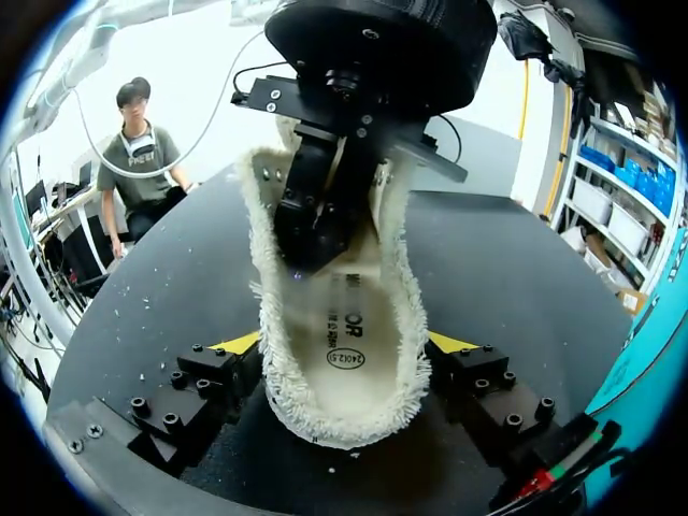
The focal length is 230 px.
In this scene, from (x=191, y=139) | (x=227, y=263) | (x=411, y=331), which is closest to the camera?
(x=411, y=331)

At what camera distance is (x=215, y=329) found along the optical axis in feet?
0.416

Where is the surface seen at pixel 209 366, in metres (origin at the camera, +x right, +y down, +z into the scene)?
(-0.047, 0.038, 0.061)

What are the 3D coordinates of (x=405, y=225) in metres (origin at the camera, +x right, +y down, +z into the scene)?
(0.070, -0.036, 0.256)

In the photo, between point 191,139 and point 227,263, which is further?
point 191,139

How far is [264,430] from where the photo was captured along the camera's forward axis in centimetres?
8.1

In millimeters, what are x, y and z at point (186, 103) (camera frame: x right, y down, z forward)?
(-1109, -1064, 1023)

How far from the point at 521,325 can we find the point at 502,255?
0.347 ft

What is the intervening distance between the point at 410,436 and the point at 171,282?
21.0cm

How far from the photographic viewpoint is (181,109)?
3.387 feet

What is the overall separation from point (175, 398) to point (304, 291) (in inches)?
3.67

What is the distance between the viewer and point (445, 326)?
0.457ft

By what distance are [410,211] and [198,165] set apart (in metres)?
1.640

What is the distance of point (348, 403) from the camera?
0.272 ft

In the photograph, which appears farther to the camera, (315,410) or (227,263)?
(227,263)

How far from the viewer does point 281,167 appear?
0.124 m

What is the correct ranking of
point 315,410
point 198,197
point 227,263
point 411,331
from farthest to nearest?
point 198,197, point 227,263, point 411,331, point 315,410

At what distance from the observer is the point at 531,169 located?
4.841 feet

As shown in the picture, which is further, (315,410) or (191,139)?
(191,139)

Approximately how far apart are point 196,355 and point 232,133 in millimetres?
1616

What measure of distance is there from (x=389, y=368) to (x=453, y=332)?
0.063 meters

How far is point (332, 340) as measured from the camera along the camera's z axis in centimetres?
11.2

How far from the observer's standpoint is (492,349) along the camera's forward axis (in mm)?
71
